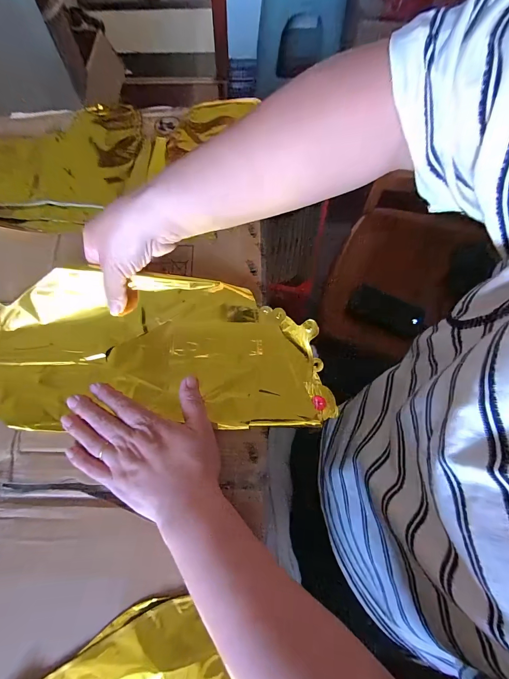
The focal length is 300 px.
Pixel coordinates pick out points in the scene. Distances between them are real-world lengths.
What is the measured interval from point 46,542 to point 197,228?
30.4cm

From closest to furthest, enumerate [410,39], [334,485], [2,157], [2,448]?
[410,39], [2,448], [334,485], [2,157]

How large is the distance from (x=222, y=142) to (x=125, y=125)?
11.26 inches

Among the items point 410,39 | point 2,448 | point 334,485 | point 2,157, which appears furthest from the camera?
point 2,157

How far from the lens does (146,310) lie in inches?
12.45

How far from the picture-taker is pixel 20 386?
0.28 m

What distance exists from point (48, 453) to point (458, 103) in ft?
1.34

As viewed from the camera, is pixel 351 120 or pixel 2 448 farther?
pixel 2 448

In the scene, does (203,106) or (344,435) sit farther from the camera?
(203,106)

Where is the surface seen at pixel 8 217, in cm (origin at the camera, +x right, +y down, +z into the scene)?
(-31.0, -14.5, 37.1)

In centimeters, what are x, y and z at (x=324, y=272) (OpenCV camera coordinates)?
(13.8, -12.4, 65.4)

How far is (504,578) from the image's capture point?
0.467 ft

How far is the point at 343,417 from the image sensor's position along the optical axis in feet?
1.36

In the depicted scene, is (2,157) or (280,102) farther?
(2,157)

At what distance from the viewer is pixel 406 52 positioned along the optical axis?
211 mm

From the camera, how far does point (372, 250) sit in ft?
2.06

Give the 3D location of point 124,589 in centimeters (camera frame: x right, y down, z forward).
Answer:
(-11.1, 21.4, 22.1)

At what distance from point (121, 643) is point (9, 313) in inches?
12.65

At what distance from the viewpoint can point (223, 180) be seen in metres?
0.25

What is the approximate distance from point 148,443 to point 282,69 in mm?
2069

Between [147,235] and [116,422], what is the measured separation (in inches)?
6.54

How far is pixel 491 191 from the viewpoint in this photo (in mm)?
212

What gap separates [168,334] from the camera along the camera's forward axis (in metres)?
0.31
